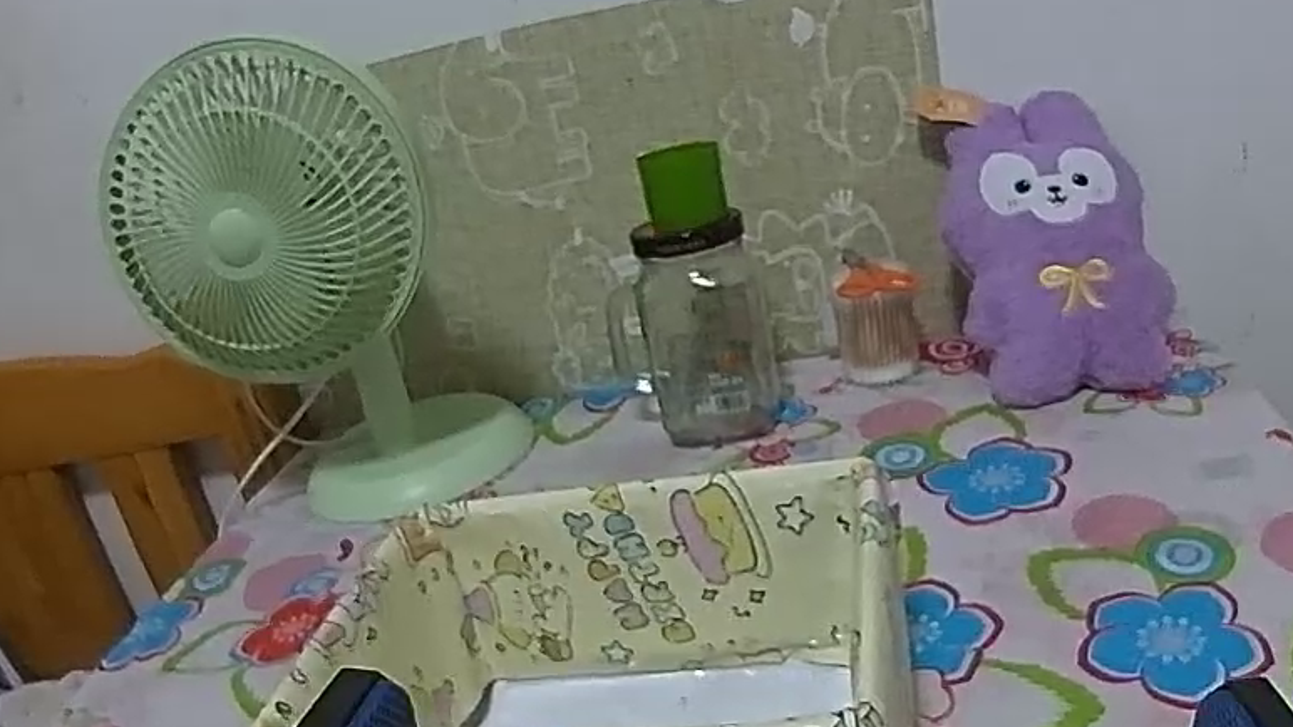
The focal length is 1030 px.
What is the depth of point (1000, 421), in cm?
63.1
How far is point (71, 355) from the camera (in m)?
0.797
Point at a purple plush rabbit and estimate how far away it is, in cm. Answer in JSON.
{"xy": [1045, 203], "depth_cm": 64.6}
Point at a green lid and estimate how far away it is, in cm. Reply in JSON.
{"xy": [684, 180], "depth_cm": 62.0}
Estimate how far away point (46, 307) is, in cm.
78.1
